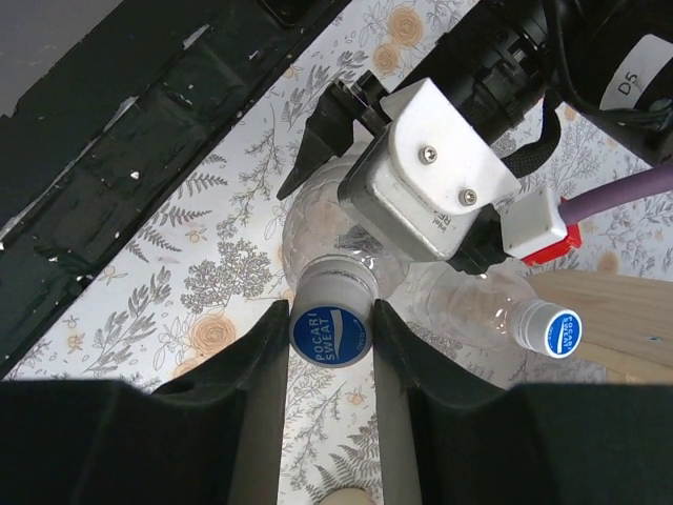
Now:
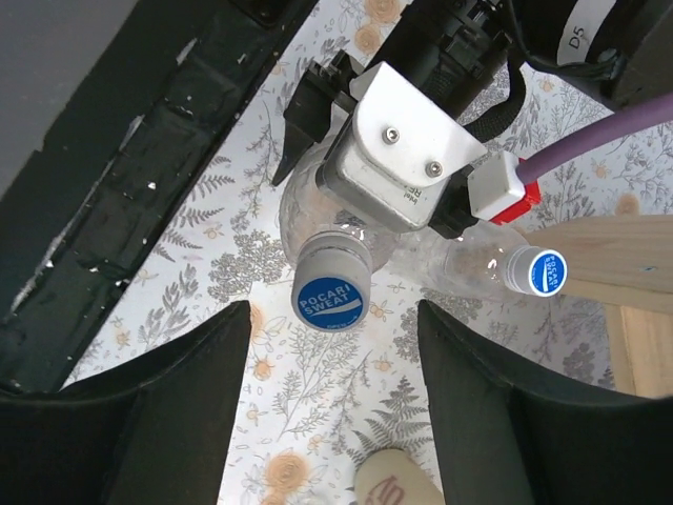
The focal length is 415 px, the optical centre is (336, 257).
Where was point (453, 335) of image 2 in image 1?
on the gripper
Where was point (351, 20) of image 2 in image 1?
[373, 36]
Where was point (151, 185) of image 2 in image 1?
[134, 175]
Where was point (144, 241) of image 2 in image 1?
[117, 235]
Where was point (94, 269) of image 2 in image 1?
[53, 259]
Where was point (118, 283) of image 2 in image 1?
[79, 278]
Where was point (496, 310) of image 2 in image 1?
[475, 353]
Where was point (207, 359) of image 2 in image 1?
on the gripper
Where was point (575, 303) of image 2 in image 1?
hidden
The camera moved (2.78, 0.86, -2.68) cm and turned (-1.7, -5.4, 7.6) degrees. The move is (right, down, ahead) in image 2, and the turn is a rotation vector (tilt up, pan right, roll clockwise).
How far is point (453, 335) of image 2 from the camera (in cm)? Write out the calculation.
Match in image 1: it moves with the camera, so can't triangulate
Depth by eye ≈ 10.7 cm
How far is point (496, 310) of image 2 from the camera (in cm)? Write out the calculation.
Match in image 1: (475, 353)
Lens distortion: small
With the camera's turn undone = (475, 353) rotated by (1.7, 5.4, -7.6) degrees = (530, 321)
Shift in x = 530 - 496 = 34 px
Pixels from centre = 530 - 336 = 194 px
Depth = (focal length * move right - pixels from centre * move ahead) / shift = (415 * 2.78 - 194 * (-2.68)) / 34 = (1153.7 - (-519.92)) / 34 = 1673.62 / 34 = 49.2 cm
